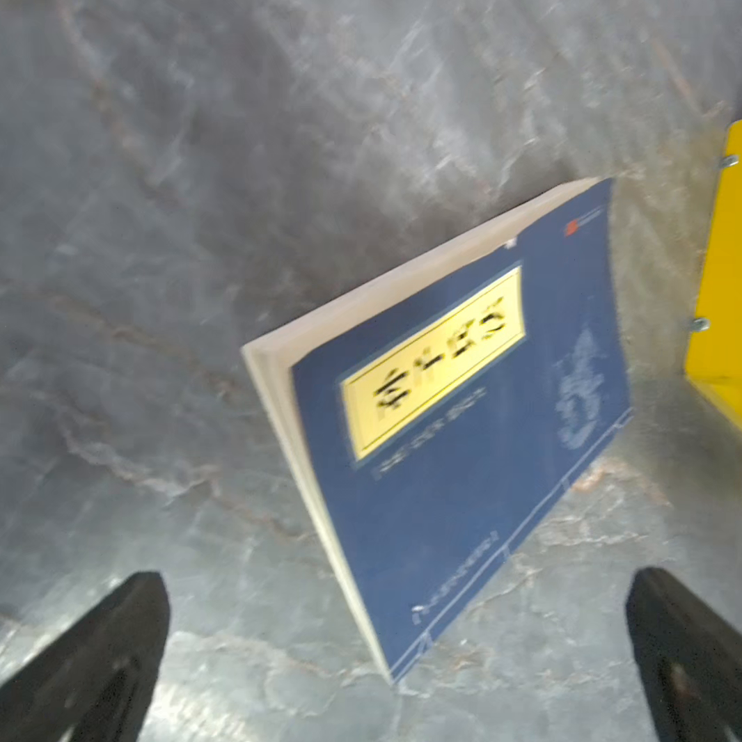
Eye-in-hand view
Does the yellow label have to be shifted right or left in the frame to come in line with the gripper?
Left.
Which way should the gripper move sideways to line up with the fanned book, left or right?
Right.
